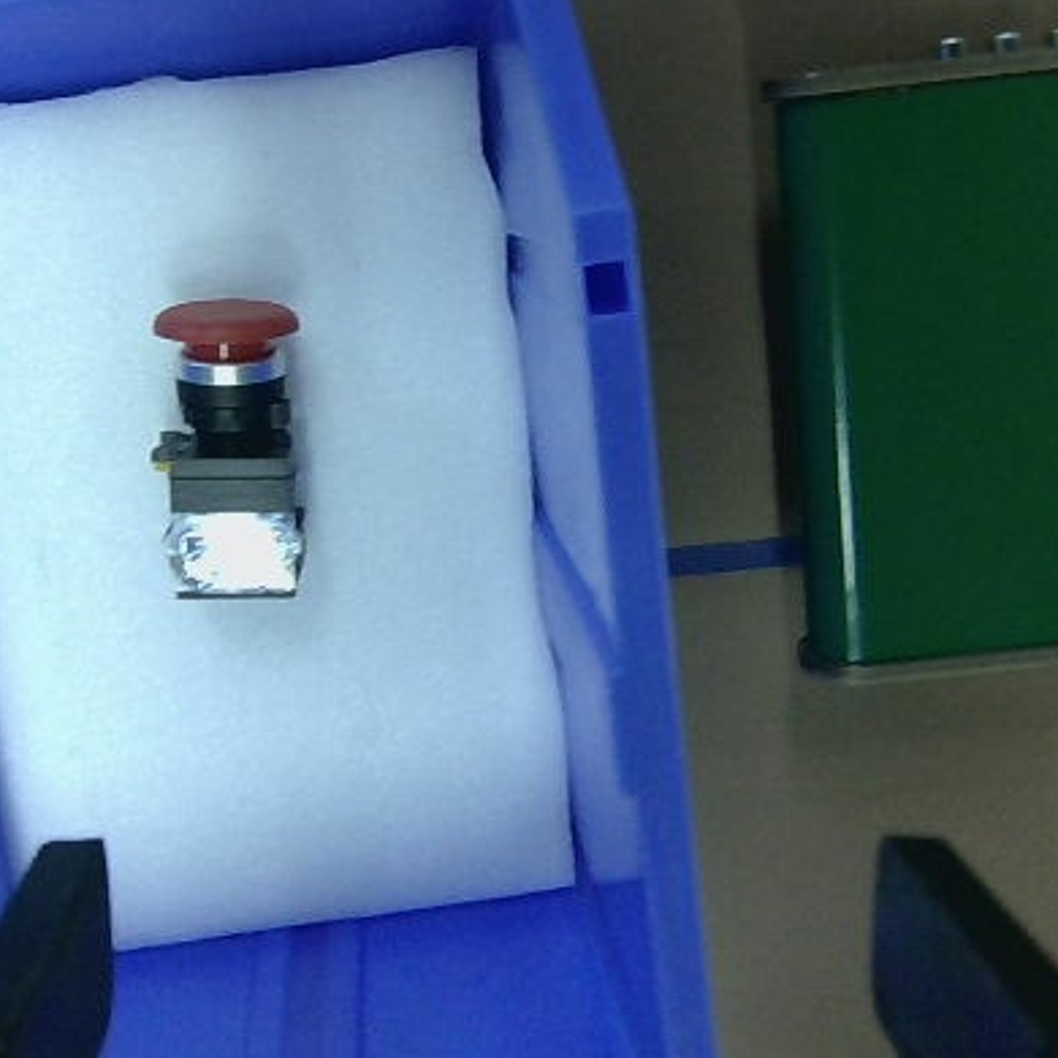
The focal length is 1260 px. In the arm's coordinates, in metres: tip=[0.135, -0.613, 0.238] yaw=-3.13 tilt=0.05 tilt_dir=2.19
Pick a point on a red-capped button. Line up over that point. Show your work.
Red-capped button: pixel (215, 326)
Going straight down, the gripper lands at: (434, 504)
Gap right in the image ≈ -0.055 m
Gap up in the image ≈ 0.056 m
Image right, in the arm's axes = (cos(yaw), sin(yaw)) = (cos(-3.13), sin(-3.13)) = (-1.000, -0.012)
Image up, in the arm's axes = (-sin(yaw), cos(yaw)) = (0.012, -1.000)
Move = gap right * image right + gap up * image up = -0.055 * (-1.000, -0.012) + 0.056 * (0.012, -1.000) = (0.056, -0.055) m
New position = tip + move = (0.135, -0.613) + (0.056, -0.055) = (0.191, -0.668) m
Distance to move = sqrt(0.056^2 + (-0.055)^2) = 0.078 m
Lined up before moving (within 0.02 m)? 0.078 >= 0.02, so no
